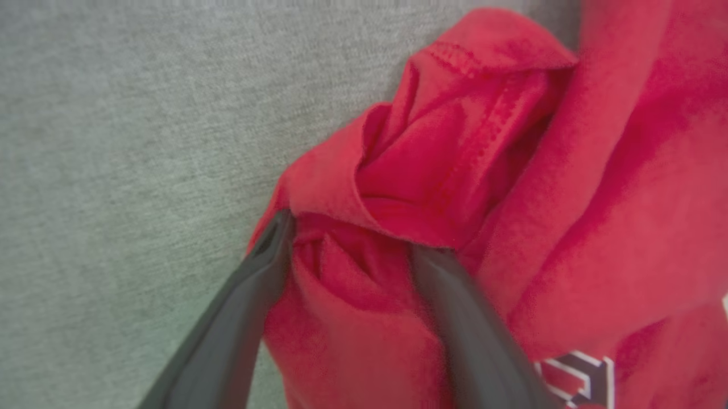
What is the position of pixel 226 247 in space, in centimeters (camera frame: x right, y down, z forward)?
(-4.6, 1.7, 9.4)

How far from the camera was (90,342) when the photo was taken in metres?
0.096

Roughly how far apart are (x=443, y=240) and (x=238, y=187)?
0.224 feet

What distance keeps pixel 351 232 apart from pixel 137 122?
76 millimetres

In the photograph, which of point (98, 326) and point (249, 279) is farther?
point (98, 326)

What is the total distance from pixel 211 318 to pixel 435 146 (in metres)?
0.075

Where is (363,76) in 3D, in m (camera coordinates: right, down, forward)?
(0.001, -0.039, 0.090)

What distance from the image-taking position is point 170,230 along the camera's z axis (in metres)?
0.092

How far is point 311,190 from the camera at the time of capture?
84 mm

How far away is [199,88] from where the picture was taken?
86 mm

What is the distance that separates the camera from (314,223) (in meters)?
0.092

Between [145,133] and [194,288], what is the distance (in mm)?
54

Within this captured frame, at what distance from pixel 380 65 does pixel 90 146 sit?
3.79 inches

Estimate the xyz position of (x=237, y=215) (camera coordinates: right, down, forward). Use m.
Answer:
(-0.041, 0.006, 0.093)

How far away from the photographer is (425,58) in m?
0.085

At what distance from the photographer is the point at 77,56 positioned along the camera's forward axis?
0.081 meters

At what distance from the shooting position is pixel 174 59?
0.276ft

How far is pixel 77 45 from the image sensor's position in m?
0.081
